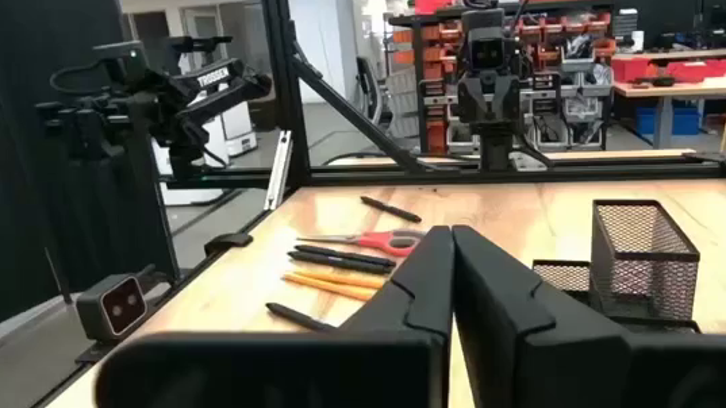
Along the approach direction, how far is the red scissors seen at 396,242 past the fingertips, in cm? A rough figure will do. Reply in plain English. Projected onto the approach axis, the distance from the fingertips to the red scissors seen at 396,242 comes to 38 cm.
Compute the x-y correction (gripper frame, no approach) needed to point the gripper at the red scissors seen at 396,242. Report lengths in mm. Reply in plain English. The sideways and vertical offset from the gripper's axis to the red scissors seen at 396,242 is 23 mm left and 221 mm down.
